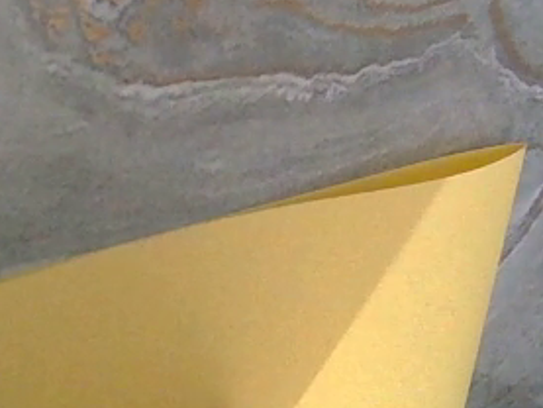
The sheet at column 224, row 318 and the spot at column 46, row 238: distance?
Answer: 2.6 cm
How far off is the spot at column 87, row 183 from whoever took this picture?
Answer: 6.4 cm
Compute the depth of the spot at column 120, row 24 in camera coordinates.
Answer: 6.2 cm
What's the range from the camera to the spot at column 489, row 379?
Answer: 15.6 cm
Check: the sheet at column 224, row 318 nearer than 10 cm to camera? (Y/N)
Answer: Y
